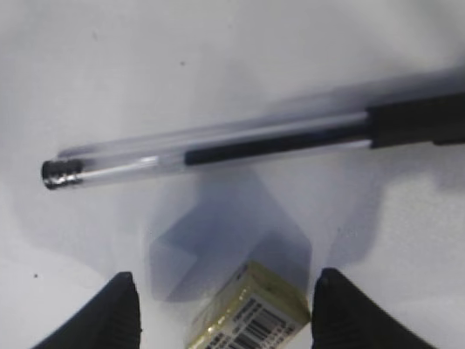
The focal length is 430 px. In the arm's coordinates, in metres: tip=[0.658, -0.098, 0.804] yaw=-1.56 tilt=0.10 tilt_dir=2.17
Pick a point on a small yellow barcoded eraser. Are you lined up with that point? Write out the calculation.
Small yellow barcoded eraser: at (249, 335)
Where the gripper would land: (222, 282)
Gap right in the picture ~ 0.008 m
Gap up in the picture ~ -0.012 m
Picture right, in the arm's axes = (cos(yaw), sin(yaw)) = (cos(-1.56), sin(-1.56)) = (0.011, -1.000)
Picture up, in the arm's axes = (-sin(yaw), cos(yaw)) = (1.000, 0.011)
Move = gap right * picture right + gap up * picture up = 0.008 * (0.011, -1.000) + (-0.012) * (1.000, 0.011) = (-0.012, -0.008) m
New position = tip + move = (0.658, -0.098) + (-0.012, -0.008) = (0.646, -0.106) m
Length of the move = sqrt((-0.012)**2 + (-0.008)**2) = 0.014 m
Lined up (within 0.02 m)? 0.014 < 0.02, so yes
